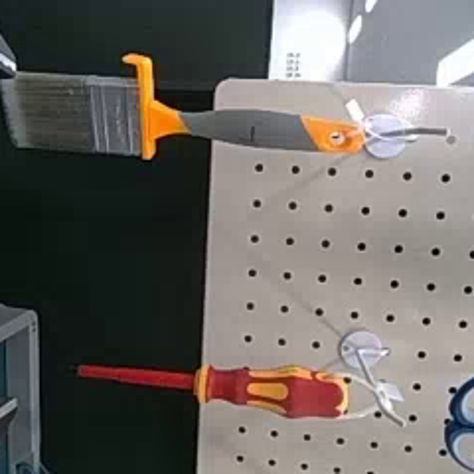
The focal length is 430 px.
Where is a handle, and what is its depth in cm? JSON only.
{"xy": [291, 390], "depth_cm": 27.6}
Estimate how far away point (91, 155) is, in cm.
37.5
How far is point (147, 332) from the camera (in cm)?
39.4
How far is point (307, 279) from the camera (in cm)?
35.4
